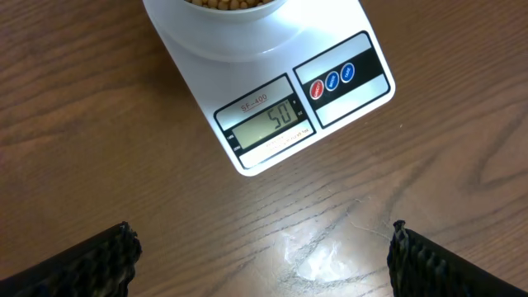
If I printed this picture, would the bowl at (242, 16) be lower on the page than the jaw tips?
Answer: no
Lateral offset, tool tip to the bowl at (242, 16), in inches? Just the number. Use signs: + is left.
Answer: +0.6
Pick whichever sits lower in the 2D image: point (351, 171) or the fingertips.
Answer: the fingertips
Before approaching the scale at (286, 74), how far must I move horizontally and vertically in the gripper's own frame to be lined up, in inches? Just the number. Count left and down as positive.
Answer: [-0.7, -1.2]
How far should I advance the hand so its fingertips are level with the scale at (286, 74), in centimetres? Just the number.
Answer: 14.7
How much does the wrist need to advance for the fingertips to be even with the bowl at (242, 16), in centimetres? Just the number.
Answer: 11.8
